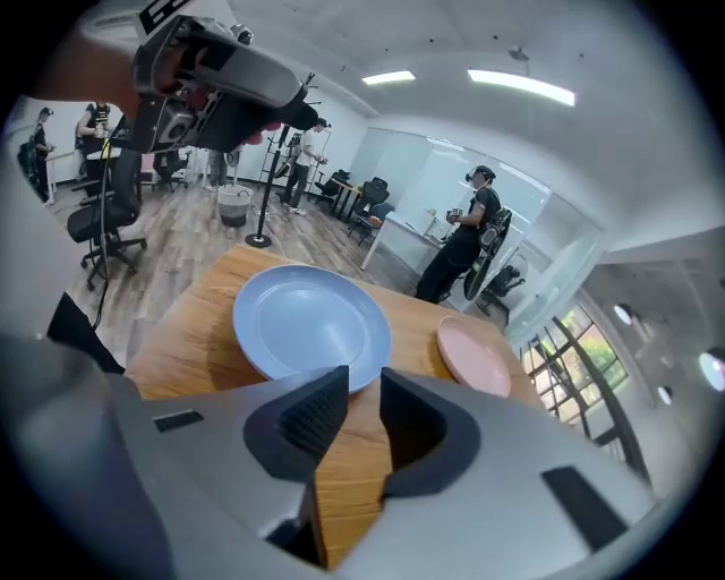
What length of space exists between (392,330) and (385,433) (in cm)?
20.5

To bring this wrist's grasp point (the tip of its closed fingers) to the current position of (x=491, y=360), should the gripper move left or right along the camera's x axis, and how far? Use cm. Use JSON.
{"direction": "right", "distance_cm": 35.8}

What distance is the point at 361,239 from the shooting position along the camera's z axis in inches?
115.06

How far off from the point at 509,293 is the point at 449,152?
159.73 inches

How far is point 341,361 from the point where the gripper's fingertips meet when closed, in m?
0.151

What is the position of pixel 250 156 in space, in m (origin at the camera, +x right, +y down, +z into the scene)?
(-2.591, -2.986, 2.896)

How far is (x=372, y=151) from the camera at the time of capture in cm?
352.7

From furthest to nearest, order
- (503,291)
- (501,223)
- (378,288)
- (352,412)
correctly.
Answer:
(503,291), (501,223), (378,288), (352,412)

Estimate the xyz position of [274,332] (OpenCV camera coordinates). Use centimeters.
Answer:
(-13.3, 6.6, 23.1)

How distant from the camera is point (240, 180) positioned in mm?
3135

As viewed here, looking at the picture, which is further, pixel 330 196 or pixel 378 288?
pixel 330 196

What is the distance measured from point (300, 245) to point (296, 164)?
1727 millimetres

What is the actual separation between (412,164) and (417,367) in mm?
3722

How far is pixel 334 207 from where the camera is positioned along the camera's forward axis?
3802mm

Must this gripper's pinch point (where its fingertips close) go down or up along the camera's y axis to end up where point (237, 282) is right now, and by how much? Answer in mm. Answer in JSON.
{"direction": "up", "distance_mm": 62}

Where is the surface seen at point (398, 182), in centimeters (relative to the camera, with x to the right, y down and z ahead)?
(68.3, -214.2, 314.3)

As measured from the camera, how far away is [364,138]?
11.992ft

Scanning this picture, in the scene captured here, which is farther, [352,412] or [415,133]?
[415,133]

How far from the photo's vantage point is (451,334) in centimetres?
42.7

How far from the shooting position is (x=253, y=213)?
7.063 feet

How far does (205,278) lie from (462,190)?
3.200m

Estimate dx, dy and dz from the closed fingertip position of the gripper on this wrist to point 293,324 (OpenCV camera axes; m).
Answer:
(-0.106, 0.006, 0.152)

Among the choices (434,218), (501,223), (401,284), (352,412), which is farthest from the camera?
(401,284)

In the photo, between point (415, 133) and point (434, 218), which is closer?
point (434, 218)

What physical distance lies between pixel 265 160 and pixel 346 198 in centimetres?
208.4

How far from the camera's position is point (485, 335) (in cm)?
53.1

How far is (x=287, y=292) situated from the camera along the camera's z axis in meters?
0.292
